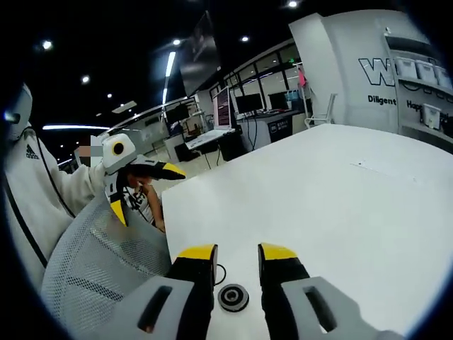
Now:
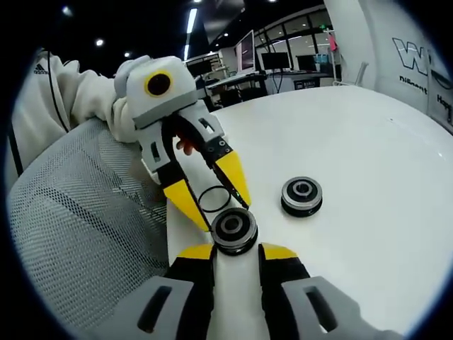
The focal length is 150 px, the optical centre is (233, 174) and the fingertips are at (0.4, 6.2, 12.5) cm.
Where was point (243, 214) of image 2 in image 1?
[238, 288]
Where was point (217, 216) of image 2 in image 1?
[220, 290]
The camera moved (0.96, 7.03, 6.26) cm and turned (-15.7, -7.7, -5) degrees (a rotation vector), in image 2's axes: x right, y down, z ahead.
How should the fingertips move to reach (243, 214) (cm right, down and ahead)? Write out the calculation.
Same point in image 1: (238, 288)
Lens distortion: too large to triangulate
Estimated depth ≈ 13.1 cm
Right of the camera = (x - centre x) × depth / focal length = (243 - 233) × 13.1 / 150 = 0.9 cm
Down from the camera = (y - centre y) × depth / focal length = (214 - 174) × 13.1 / 150 = 3.5 cm
From the fingertips = (right, down, depth) - fingertips = (0.9, 3.5, 13.1) - (0.4, 6.2, 12.5) = (0.5, -2.7, 0.6) cm
Between the fingers? no
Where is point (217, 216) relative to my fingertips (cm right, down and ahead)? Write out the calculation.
Same point in image 1: (220, 290)
Lens distortion: too large to triangulate
Estimated depth ≈ 13.7 cm
Right of the camera ≈ -1.5 cm
Down from the camera ≈ 4.0 cm
From the fingertips = (right, down, depth) - fingertips = (-1.5, 4.0, 13.7) - (0.4, 6.2, 12.5) = (-1.9, -2.2, 1.2) cm
Between the fingers? no
